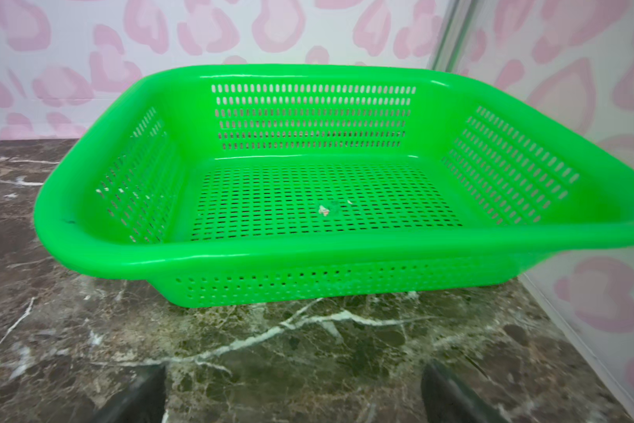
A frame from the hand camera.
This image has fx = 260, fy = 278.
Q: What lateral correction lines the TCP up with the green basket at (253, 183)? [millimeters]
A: 43 left
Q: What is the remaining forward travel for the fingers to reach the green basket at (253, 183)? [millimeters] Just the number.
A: 230
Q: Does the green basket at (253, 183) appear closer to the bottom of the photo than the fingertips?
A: no
